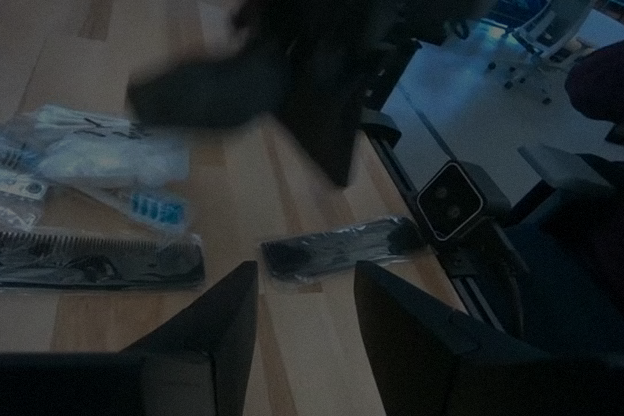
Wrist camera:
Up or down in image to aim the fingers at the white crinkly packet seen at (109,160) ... Up
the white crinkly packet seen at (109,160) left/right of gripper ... Left
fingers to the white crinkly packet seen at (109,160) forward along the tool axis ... 11 centimeters
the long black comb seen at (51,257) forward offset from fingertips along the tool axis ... 7 centimeters
